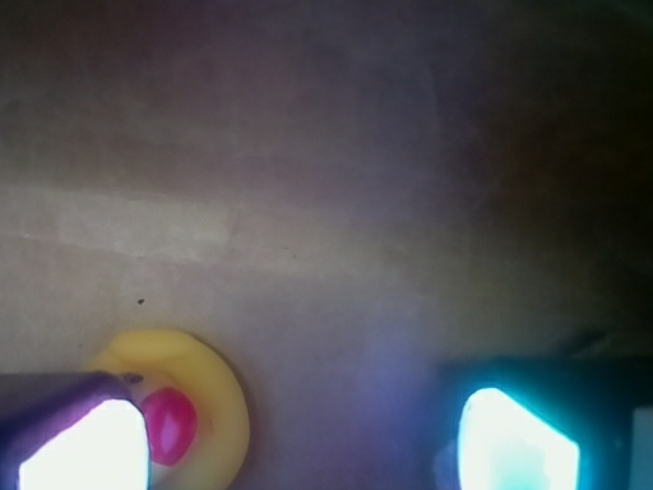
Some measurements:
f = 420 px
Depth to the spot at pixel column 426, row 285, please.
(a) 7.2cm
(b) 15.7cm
(a) 7.2cm
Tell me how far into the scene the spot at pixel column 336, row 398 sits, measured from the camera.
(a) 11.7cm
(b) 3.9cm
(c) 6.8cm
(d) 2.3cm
(c) 6.8cm
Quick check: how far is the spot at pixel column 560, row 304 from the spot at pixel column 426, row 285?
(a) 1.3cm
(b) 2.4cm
(b) 2.4cm
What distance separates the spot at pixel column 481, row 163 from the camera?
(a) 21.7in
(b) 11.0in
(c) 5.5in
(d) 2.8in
(d) 2.8in
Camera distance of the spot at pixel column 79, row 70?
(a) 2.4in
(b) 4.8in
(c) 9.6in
(a) 2.4in
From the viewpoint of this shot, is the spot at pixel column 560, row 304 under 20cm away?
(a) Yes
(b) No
(a) Yes
